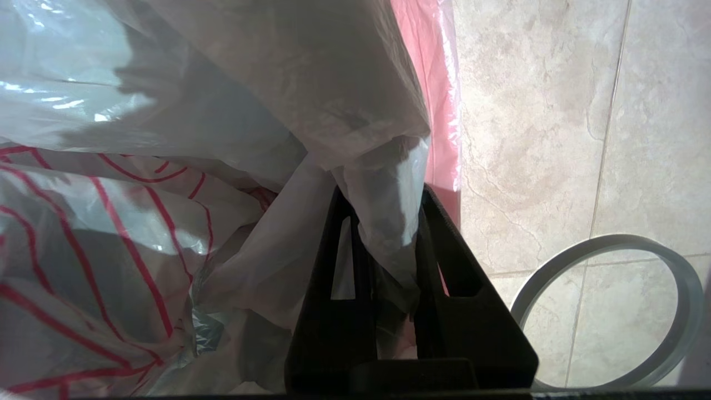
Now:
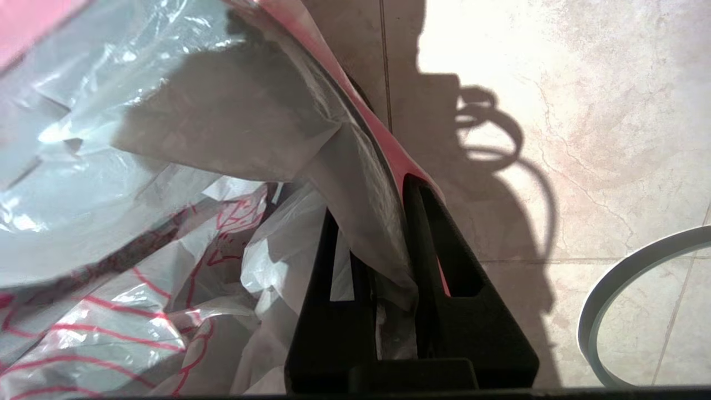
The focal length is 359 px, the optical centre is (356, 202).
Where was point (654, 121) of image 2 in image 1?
[549, 154]
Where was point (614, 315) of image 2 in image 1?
[533, 323]
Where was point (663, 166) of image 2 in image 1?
[559, 190]
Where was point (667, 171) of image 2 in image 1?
[562, 194]
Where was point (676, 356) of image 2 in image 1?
[581, 354]
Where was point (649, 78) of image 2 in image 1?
[543, 119]
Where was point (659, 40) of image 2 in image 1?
[546, 90]
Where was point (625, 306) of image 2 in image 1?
[541, 313]
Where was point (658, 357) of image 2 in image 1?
[568, 357]
